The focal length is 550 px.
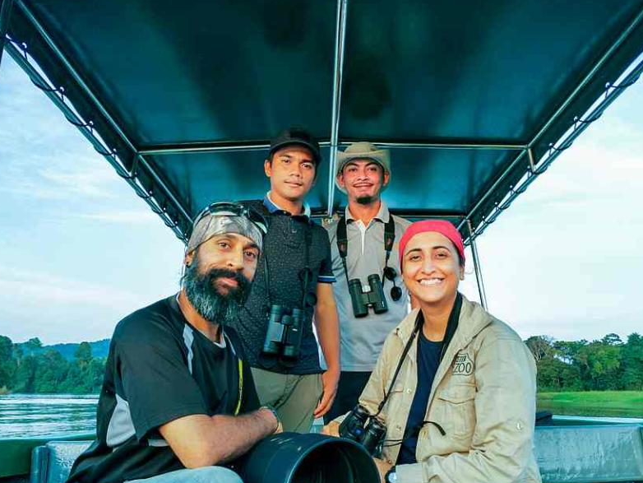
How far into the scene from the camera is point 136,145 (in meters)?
4.98

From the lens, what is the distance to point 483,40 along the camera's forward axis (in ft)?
12.2

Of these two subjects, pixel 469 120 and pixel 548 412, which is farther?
pixel 469 120

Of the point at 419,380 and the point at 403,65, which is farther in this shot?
the point at 403,65

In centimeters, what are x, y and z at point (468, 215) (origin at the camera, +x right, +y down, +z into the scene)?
(183, -32, 677)

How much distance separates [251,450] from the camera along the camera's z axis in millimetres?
1457

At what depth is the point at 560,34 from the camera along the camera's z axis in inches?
142

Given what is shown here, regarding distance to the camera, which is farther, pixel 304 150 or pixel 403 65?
pixel 403 65

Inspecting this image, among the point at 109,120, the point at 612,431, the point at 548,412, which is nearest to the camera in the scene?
the point at 612,431

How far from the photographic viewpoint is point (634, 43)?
11.4 ft

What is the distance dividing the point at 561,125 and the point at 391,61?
156 centimetres

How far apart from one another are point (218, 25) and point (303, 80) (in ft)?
2.69

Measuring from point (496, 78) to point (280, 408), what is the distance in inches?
116

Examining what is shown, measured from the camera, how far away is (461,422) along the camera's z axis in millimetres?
1760

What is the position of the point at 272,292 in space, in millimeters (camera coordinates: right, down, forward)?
(-238, 250, 2680)

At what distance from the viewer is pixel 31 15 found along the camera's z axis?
10.9 ft

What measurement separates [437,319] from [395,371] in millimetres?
262

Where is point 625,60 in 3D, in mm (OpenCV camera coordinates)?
(2027, -1206, 3623)

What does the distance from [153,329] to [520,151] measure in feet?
14.3

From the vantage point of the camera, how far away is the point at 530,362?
5.87ft

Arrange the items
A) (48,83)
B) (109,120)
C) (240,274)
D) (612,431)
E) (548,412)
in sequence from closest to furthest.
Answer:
1. (240,274)
2. (612,431)
3. (548,412)
4. (48,83)
5. (109,120)

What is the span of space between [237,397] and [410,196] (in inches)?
187

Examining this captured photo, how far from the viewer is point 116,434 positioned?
1.51 meters
